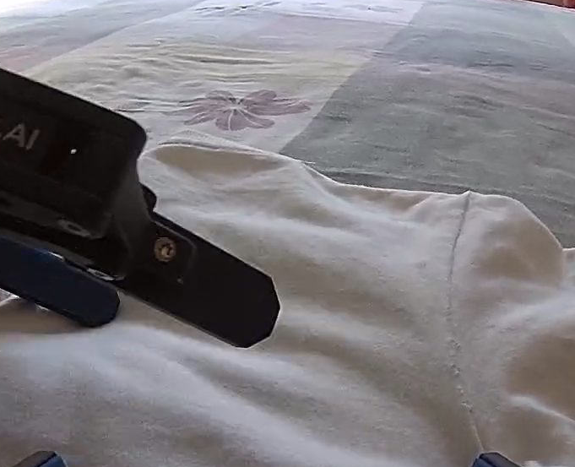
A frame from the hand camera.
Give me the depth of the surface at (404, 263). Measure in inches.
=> Around 8.7 inches.
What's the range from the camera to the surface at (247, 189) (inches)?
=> The surface at (247, 189) sits about 10.9 inches away.
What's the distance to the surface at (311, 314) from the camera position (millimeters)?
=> Roughly 205 millimeters.
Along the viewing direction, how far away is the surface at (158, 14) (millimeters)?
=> About 880 millimeters from the camera.
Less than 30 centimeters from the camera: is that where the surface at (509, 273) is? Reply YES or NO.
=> YES.
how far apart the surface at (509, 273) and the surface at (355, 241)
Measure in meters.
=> I get 0.058 meters.
